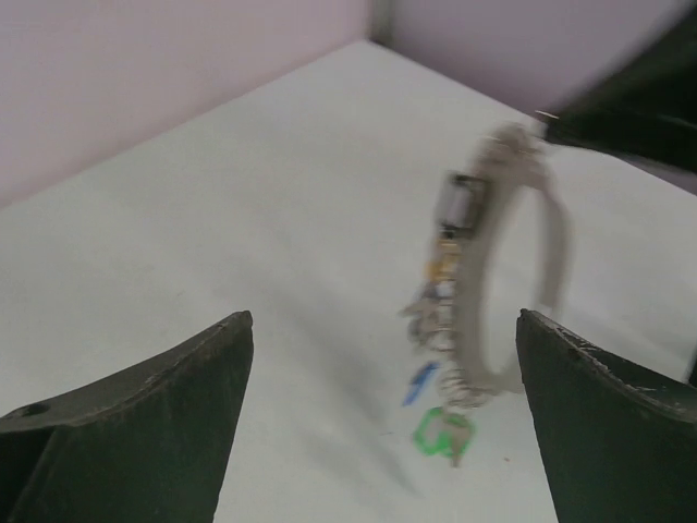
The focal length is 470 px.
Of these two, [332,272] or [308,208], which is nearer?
[332,272]

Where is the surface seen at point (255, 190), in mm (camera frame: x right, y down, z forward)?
(-116, -90, 607)

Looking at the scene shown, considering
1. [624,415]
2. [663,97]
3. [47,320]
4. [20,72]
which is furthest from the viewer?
[20,72]

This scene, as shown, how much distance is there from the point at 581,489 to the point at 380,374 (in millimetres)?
357

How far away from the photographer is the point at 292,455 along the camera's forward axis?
0.398 m

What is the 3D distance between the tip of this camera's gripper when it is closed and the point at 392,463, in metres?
0.290

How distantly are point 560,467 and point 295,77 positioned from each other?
773 millimetres

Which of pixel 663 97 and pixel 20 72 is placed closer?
pixel 663 97

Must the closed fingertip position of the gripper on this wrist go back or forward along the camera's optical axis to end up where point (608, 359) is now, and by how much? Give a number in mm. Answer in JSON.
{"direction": "back", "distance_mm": 52}

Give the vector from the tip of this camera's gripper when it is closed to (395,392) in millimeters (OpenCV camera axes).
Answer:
(33, 103, 286)

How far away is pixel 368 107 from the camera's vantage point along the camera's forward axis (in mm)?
736

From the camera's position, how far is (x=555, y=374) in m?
0.110

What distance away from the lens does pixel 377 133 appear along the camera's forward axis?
69.2cm

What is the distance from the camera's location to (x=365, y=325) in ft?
1.580

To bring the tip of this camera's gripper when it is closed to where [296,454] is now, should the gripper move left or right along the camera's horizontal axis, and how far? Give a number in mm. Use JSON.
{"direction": "left", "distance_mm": 55}

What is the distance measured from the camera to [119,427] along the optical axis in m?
0.078

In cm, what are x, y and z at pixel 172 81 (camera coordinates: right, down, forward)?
(-23.7, -24.5, 65.6)

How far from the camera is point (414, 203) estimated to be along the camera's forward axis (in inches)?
23.65

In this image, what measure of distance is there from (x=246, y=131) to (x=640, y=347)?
22.58 inches

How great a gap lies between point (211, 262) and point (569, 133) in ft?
1.328

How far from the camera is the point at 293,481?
0.385 metres

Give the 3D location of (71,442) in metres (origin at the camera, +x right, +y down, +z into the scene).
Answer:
(-0.038, 0.025, 0.067)

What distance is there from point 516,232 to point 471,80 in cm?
39.8

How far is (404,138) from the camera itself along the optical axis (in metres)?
0.687

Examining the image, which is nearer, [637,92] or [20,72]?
[637,92]

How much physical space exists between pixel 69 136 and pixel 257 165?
0.222m

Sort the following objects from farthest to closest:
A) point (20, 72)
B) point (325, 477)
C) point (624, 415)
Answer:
point (20, 72) → point (325, 477) → point (624, 415)
